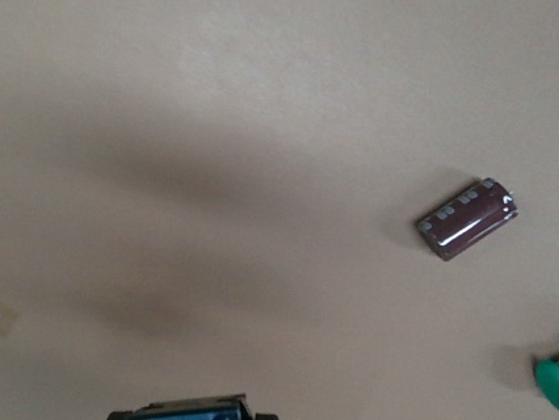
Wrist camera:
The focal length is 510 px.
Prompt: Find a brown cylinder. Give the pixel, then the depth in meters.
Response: <465, 218>, 0.307 m

